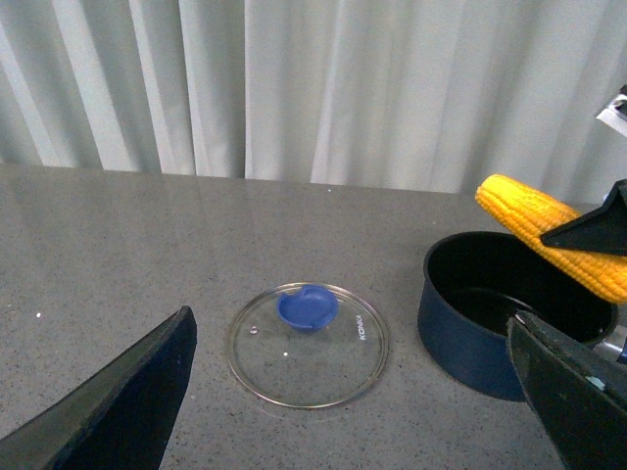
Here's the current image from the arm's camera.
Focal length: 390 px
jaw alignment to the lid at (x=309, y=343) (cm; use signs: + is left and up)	(1, -23)
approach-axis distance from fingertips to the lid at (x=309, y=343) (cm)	23
